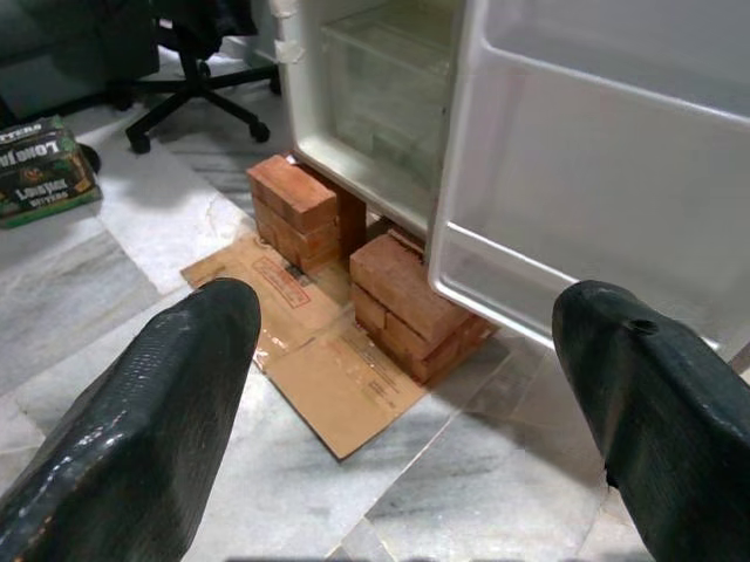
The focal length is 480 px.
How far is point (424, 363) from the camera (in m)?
0.876
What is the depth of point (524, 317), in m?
0.696
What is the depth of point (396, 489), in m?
0.788
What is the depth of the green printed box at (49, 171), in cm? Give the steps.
True size ≈ 25.1 cm
Opposite edges: (47, 117), (51, 214)
Size in the image = √((51 − 47)² + (214 − 117)²) = 97 px
Depth = focal length × true size ÷ size in the image = 480 × 25.1 ÷ 97 = 124.2 cm
